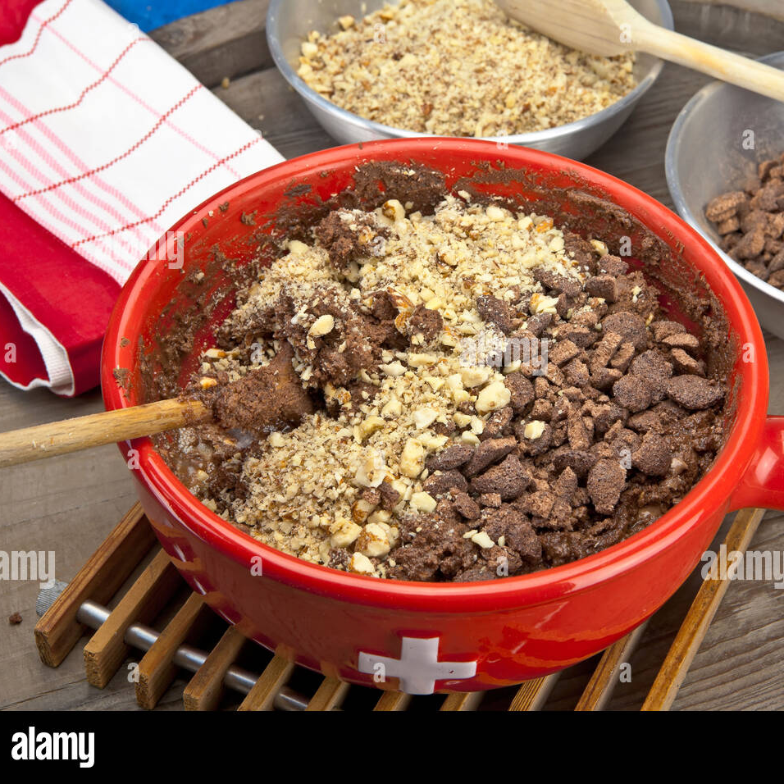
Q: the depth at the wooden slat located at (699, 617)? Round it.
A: About 0.54 m
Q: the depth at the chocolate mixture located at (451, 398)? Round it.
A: About 0.52 m
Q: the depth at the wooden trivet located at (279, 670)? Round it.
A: About 0.52 m
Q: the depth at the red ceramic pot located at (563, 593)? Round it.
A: About 0.45 m
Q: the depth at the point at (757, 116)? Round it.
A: About 0.72 m
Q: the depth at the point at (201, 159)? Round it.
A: About 0.69 m
